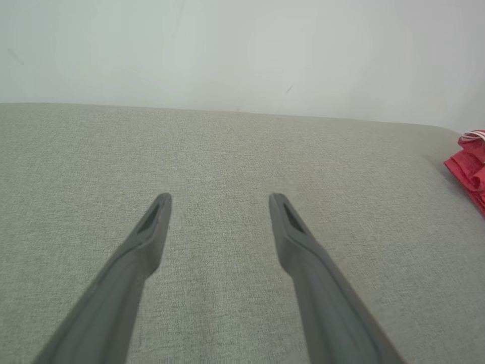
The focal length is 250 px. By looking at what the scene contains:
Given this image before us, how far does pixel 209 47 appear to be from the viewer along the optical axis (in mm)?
479

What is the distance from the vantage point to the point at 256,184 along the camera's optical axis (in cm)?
27.4

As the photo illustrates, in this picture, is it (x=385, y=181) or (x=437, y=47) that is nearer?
(x=385, y=181)

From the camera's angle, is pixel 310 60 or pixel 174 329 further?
pixel 310 60

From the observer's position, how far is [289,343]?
17.7cm

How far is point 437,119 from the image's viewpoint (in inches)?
30.84

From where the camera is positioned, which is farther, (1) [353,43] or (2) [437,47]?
(2) [437,47]

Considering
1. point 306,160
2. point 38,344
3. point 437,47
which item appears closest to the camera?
point 38,344

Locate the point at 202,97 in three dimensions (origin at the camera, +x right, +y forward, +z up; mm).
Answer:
(-92, 545, 190)

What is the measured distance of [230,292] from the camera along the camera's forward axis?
7.41 inches

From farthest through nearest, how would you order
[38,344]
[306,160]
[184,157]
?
[306,160], [184,157], [38,344]

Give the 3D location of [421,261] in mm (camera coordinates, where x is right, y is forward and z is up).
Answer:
(174, 257, -78)

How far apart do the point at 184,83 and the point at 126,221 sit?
1.293 feet

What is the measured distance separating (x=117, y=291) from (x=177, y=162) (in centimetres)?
22.0

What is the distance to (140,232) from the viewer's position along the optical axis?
0.276ft

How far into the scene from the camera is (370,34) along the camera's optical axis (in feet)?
1.81

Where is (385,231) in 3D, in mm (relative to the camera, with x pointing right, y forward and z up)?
(147, 271, -51)

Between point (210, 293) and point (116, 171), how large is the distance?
0.15 metres

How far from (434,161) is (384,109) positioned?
33.6cm

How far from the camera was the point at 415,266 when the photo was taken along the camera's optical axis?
0.821 feet

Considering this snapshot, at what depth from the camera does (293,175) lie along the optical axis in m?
0.30

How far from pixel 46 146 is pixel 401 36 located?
72.6 cm

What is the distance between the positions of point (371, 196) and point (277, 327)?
19.8cm
